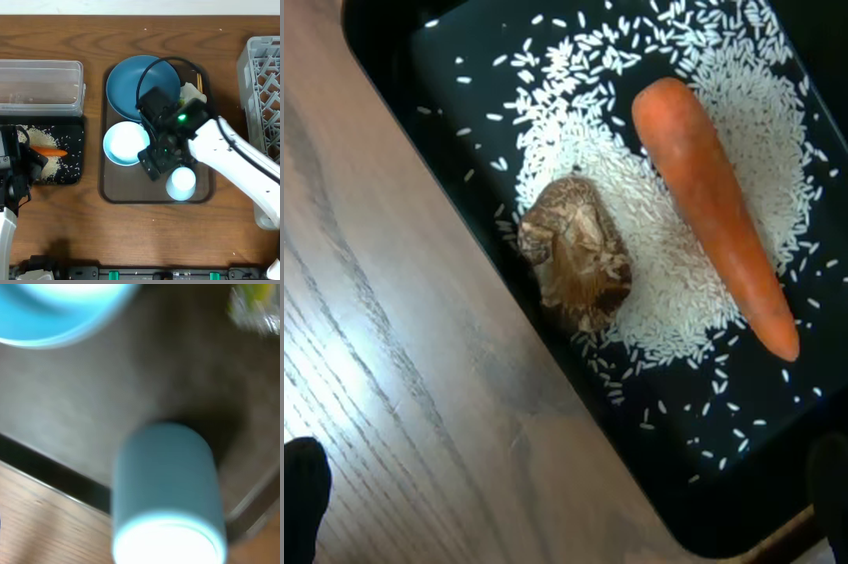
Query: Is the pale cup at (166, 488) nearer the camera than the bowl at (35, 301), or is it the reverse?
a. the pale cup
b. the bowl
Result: a
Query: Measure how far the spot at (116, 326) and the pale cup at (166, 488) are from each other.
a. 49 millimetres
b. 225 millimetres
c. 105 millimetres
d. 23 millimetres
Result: c
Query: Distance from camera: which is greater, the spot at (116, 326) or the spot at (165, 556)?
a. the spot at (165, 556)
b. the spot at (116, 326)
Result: b
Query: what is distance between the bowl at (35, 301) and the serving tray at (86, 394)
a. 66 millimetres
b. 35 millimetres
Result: a
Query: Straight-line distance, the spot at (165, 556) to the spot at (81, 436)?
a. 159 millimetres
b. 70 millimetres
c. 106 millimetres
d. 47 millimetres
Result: c
